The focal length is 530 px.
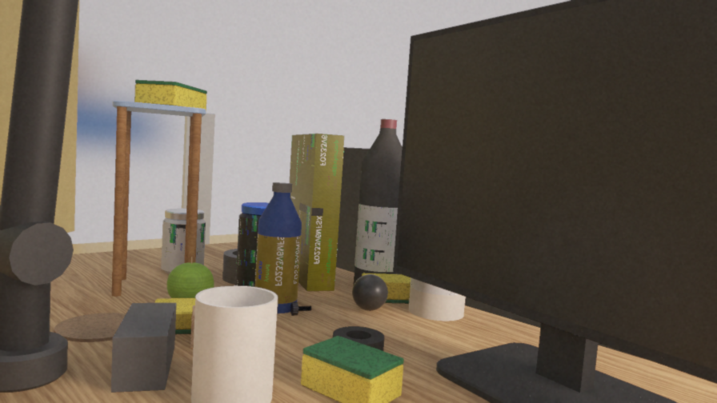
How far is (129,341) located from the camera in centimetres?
50.2

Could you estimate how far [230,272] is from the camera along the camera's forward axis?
3.071ft

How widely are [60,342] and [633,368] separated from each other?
26.06 inches

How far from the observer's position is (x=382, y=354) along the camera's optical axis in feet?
1.771

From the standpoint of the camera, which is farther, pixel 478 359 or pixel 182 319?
pixel 182 319

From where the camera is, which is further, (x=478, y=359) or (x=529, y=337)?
(x=529, y=337)

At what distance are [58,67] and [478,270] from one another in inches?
20.03

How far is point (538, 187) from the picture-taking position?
583mm

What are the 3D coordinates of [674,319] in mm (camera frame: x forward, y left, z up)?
(467, -282, -105)

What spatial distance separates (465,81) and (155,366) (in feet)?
1.598

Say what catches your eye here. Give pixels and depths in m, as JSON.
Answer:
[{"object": "coaster", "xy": [90, 327], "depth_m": 0.662}, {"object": "bottle", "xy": [279, 248], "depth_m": 0.773}, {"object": "mug", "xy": [234, 345], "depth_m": 0.467}]

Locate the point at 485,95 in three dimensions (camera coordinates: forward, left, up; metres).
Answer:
(0.646, -0.156, 0.130)

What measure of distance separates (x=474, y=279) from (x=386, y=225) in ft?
0.949

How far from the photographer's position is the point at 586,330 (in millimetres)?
536

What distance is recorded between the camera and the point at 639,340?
49.2 centimetres

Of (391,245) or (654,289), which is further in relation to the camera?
(391,245)

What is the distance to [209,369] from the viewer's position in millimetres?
471

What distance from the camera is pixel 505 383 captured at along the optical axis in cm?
56.3
